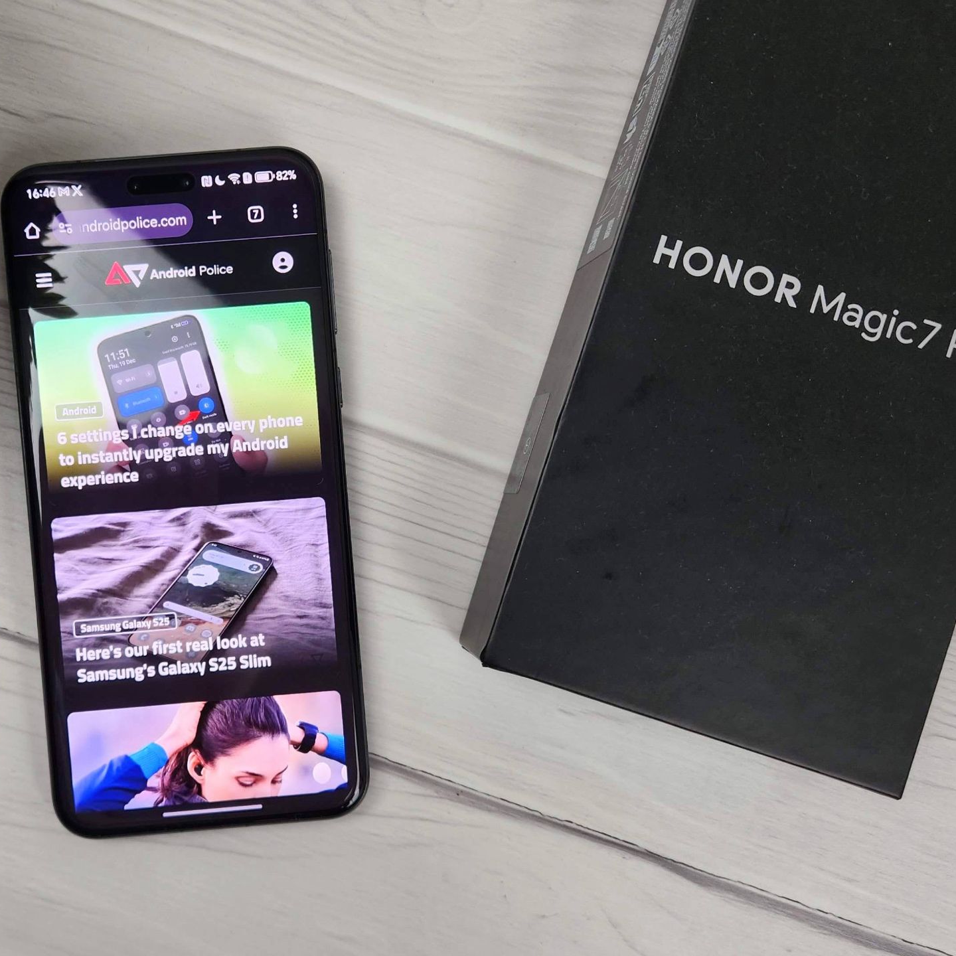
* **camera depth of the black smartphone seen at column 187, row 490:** 33.3 cm
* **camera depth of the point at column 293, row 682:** 33.7 cm
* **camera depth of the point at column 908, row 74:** 29.7 cm
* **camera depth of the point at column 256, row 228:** 33.0 cm
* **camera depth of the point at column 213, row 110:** 33.3 cm
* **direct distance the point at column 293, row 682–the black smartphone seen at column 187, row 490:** 5.6 cm
